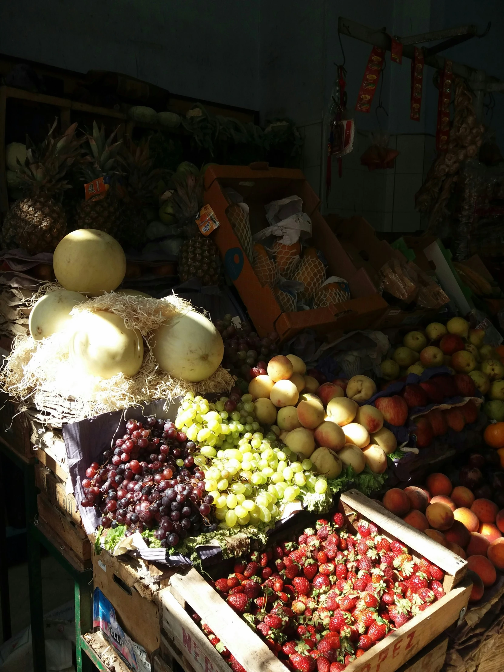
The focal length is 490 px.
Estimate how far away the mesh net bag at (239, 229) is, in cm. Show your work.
Edge pixels: (227, 208), (251, 260)
True span ~ 37.3 cm
Span in pixels = sqrt((251 - 227)**2 + (260 - 208)**2) = 57 px
Distance from the camera = focal length * true span / span in pixels = 490 * 37.3 / 57 = 320.6 cm
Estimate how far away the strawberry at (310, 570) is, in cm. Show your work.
Edge pixels: (310, 558), (310, 579)
True span ~ 7.7 cm
Span in pixels = 579 - 558 = 21 px
Distance from the camera = focal length * true span / span in pixels = 490 * 7.7 / 21 = 179.7 cm
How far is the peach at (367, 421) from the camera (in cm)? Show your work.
Edge pixels: (358, 408), (381, 428)
True span ~ 14.8 cm
Span in pixels = sqrt((381 - 358)**2 + (428 - 408)**2) = 30 px
Distance from the camera = focal length * true span / span in pixels = 490 * 14.8 / 30 = 241.7 cm
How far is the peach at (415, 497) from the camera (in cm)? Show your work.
Edge pixels: (415, 486), (415, 509)
True span ~ 10.2 cm
Span in pixels = 509 - 486 = 23 px
Distance from the camera = focal length * true span / span in pixels = 490 * 10.2 / 23 = 217.3 cm
